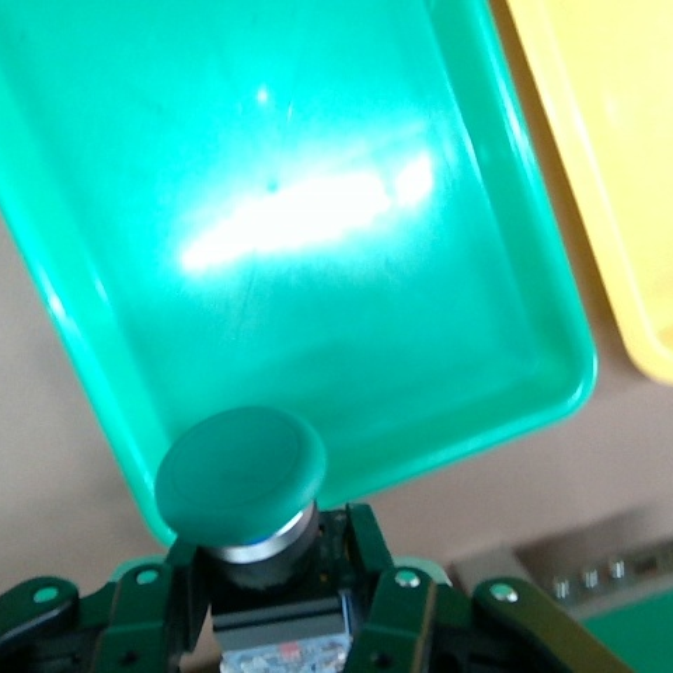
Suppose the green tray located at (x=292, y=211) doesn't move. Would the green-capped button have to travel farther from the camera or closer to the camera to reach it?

farther

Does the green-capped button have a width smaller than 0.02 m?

no

